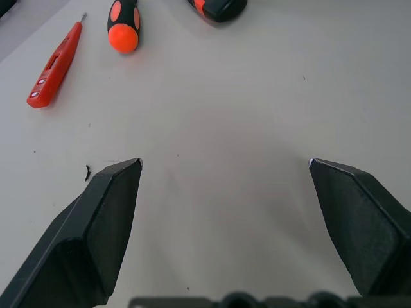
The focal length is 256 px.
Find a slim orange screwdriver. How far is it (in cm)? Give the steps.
Pixel: (55, 64)
Endpoints: (49, 59), (68, 70)
Apparent size = sqrt((68 - 49)**2 + (70 - 59)**2) = 22 px
Actual size ~ 2.0 cm
Depth = focal length * actual size / apparent size = 256 * 2.0 / 22 = 23.3 cm
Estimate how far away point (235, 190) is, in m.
0.116
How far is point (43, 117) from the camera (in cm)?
20.5
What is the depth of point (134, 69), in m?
0.190
